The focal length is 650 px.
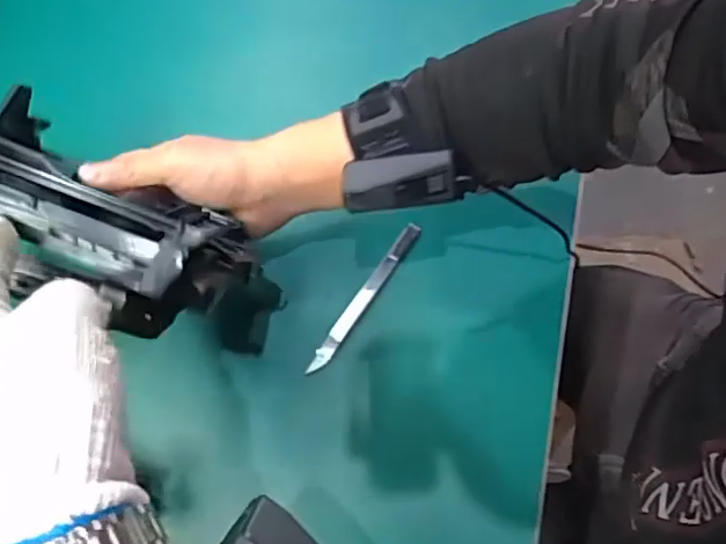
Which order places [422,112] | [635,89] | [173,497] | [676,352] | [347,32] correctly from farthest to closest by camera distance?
1. [347,32]
2. [676,352]
3. [173,497]
4. [422,112]
5. [635,89]

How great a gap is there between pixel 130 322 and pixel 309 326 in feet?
0.558

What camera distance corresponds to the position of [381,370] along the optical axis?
50.0 centimetres

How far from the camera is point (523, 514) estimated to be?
474 mm

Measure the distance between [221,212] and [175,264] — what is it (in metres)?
0.127

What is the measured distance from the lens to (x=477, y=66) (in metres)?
0.416

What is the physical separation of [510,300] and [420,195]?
156 mm

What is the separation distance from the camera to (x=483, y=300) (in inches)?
20.39

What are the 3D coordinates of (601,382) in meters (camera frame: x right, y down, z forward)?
(0.219, 0.101, 0.598)

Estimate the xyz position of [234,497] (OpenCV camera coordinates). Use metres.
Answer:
(-0.094, 0.164, 0.479)

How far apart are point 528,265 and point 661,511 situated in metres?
0.217

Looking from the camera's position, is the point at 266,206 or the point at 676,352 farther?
the point at 676,352

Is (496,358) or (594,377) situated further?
(594,377)

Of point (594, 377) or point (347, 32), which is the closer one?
point (594, 377)

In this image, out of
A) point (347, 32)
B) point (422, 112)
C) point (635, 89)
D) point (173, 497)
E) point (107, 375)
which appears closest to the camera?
point (107, 375)

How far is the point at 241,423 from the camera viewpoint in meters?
0.497

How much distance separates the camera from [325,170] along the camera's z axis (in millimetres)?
431

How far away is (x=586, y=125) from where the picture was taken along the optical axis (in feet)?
1.341

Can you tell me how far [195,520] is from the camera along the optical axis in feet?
1.560

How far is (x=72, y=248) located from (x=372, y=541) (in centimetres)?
29.1

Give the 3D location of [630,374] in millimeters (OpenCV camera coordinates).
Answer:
(247, 94, 600)

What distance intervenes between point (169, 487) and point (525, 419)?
0.892ft

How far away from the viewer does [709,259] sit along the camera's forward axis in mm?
1316
